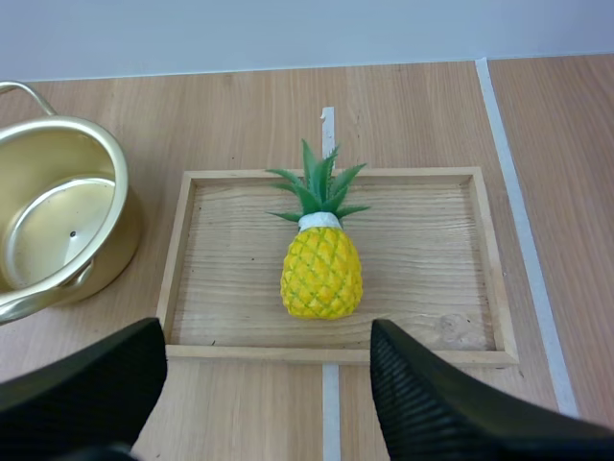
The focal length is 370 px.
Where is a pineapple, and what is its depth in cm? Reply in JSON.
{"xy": [320, 276], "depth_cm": 24.1}
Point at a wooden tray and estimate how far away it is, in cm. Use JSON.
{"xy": [425, 242], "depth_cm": 30.6}
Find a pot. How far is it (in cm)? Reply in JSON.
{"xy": [69, 206], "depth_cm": 34.6}
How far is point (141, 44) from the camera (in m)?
0.385
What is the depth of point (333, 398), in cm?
27.0
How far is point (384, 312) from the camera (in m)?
0.285
